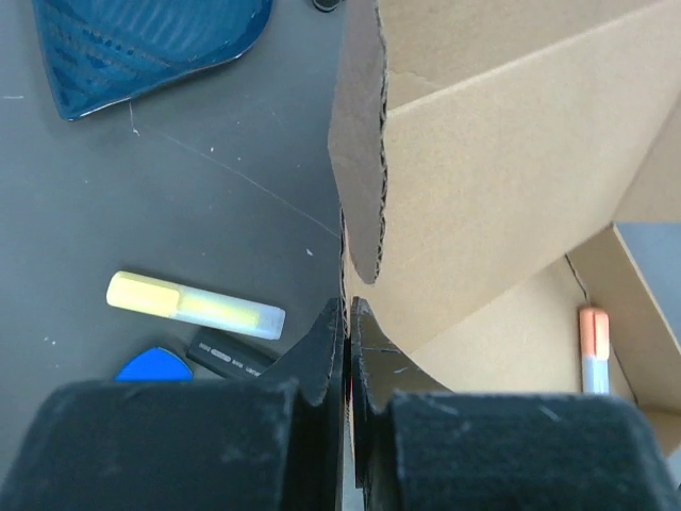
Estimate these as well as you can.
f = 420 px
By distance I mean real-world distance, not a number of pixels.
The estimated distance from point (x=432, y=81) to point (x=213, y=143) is 224 millimeters.
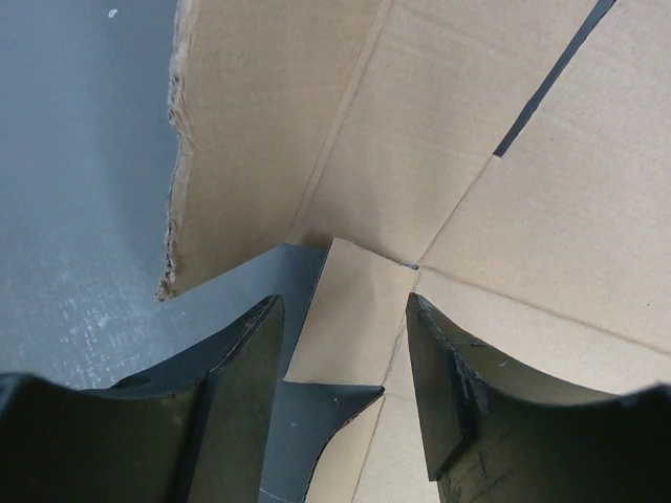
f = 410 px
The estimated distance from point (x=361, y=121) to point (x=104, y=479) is 128 millimeters.
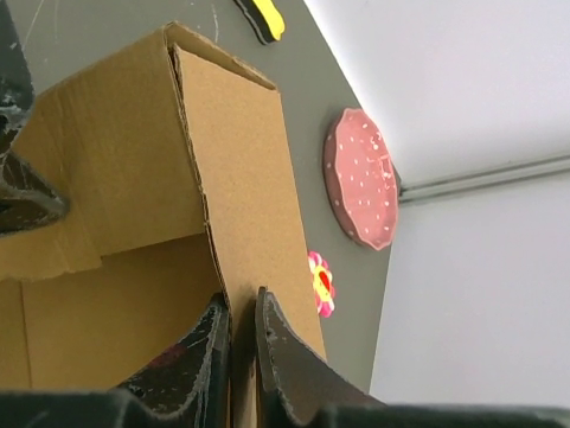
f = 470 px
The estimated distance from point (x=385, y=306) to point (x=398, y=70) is 359 millimeters.
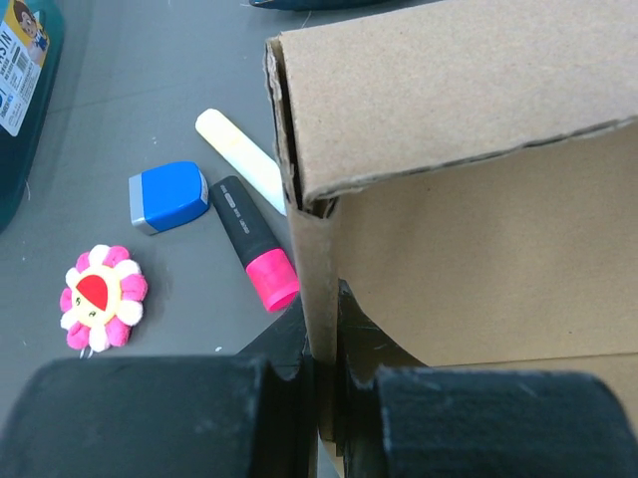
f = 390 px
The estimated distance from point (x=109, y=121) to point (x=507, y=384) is 390 millimeters.
